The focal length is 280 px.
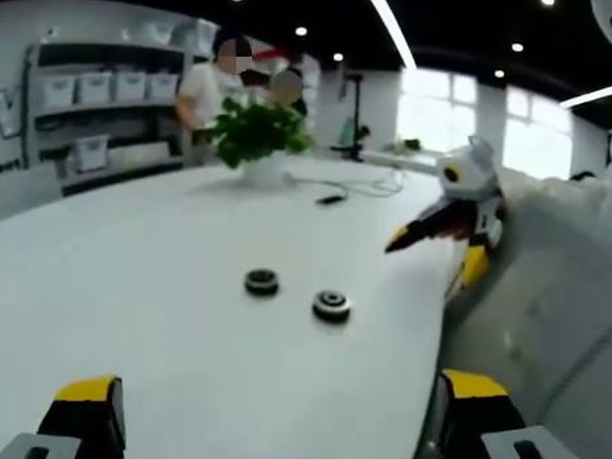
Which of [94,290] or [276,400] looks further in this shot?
[94,290]

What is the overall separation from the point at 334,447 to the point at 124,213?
2.273ft

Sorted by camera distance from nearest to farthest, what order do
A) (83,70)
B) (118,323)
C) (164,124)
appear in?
(118,323), (83,70), (164,124)

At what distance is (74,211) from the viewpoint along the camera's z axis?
2.002ft

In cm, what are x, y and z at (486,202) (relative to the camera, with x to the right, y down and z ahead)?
(23.6, -3.9, 31.0)

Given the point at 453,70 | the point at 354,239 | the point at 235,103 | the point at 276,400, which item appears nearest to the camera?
the point at 276,400

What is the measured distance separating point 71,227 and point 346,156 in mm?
2129

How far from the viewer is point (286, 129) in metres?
0.840

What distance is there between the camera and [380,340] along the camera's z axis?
268 mm

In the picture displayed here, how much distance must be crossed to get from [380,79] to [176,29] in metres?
4.070

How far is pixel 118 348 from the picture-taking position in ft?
0.690

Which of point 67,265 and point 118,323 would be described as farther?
point 67,265

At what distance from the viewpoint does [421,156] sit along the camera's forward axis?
418.6cm

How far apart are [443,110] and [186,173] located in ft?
16.333

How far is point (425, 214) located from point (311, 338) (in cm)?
24.0

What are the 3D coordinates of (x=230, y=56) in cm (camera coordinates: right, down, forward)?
(-43.7, -109.0, 145.8)

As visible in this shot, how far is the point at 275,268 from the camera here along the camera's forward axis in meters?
0.401

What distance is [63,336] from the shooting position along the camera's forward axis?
200mm

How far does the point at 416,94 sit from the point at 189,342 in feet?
18.522

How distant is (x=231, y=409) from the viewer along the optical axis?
177 millimetres

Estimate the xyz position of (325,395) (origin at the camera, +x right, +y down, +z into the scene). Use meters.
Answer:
(0.019, 0.135, 0.201)

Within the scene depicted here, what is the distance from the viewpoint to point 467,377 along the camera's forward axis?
8.8 cm

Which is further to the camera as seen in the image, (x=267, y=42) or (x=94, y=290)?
(x=267, y=42)
